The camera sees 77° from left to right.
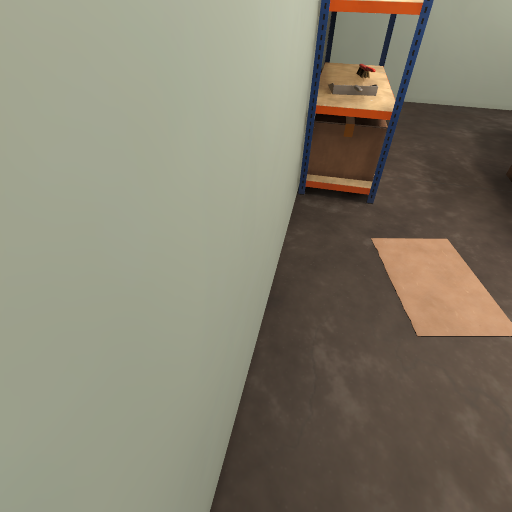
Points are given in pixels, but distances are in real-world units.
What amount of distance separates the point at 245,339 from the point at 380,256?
92.6 centimetres

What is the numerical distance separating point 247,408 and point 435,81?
3919 millimetres

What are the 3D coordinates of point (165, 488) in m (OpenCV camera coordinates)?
(-0.121, 0.310, 0.427)

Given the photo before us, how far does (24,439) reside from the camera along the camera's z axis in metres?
0.176

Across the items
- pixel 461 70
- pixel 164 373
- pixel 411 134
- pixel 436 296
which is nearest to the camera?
pixel 164 373

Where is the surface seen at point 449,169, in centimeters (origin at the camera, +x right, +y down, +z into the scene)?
(139.1, -62.2, 230.3)

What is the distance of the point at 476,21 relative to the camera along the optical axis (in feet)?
10.074

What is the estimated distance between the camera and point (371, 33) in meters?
3.309

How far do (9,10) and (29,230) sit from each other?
0.092 meters

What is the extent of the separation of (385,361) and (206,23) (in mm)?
1119

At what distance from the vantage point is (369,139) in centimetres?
177.4

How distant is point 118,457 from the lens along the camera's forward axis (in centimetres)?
28.4

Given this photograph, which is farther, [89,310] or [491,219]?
[491,219]

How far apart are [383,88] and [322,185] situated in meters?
0.695

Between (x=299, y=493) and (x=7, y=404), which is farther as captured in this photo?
(x=299, y=493)

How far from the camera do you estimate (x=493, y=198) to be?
199.9cm

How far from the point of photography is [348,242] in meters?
1.629

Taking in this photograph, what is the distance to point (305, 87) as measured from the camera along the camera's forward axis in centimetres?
142.2

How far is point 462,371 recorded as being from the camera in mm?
1095

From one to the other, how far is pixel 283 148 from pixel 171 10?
813 mm

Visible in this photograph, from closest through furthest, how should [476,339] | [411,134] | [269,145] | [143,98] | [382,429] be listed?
[143,98], [269,145], [382,429], [476,339], [411,134]

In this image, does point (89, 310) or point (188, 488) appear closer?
point (89, 310)

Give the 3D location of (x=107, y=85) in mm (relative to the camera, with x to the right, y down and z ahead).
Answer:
(-90, -103, 194)
